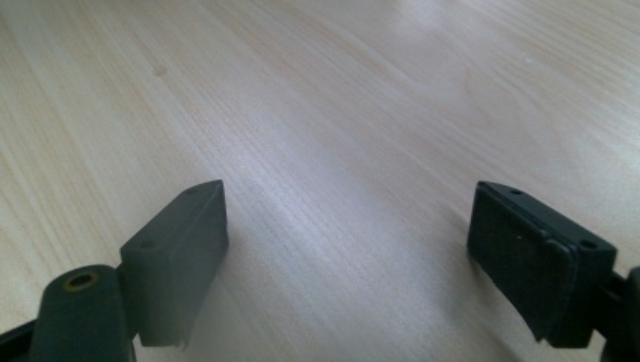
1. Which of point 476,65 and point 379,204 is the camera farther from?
point 476,65
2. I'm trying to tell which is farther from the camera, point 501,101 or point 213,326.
point 501,101
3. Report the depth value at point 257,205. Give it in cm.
11.1 cm
